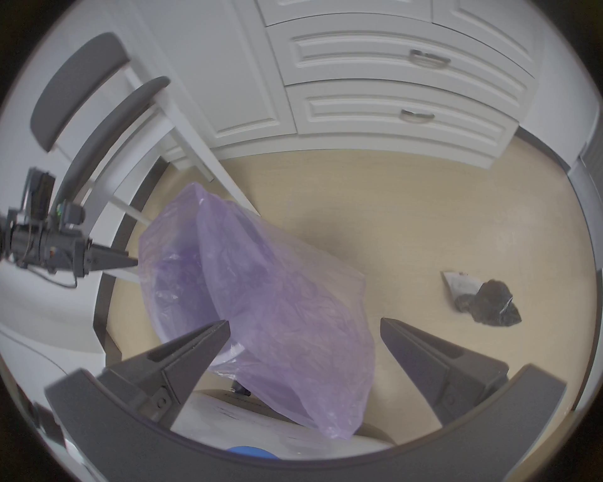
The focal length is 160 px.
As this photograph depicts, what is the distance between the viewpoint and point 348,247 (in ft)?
1.375

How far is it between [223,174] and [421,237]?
1.734ft

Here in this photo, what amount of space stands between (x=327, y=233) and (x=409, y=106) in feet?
1.527

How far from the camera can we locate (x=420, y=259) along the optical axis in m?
0.363

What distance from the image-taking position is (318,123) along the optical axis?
476 millimetres

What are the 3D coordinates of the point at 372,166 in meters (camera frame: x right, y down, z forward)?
(0.247, -0.259, 0.508)

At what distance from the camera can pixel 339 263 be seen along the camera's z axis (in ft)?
1.339

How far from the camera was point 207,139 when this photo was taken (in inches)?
22.84

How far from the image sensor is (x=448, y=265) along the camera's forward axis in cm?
33.5

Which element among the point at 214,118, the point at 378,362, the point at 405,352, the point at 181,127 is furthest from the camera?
the point at 214,118

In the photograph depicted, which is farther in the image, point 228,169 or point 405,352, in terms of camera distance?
point 228,169

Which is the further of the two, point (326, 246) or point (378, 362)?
point (326, 246)

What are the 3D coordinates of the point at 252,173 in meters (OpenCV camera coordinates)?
(-0.195, -0.274, 0.618)

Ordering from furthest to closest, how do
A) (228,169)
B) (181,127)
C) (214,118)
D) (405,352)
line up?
(228,169)
(214,118)
(181,127)
(405,352)

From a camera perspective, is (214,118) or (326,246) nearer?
(326,246)

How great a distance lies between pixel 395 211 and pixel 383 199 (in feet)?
0.173

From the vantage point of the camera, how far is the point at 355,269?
393mm

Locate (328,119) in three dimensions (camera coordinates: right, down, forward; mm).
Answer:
(89, -401, 455)

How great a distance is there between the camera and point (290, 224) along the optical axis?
485mm

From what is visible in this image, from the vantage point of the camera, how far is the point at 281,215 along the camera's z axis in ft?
1.657

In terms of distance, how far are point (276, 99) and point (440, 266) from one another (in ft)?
2.239

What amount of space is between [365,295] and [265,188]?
47.7 centimetres

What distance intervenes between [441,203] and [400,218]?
166 mm
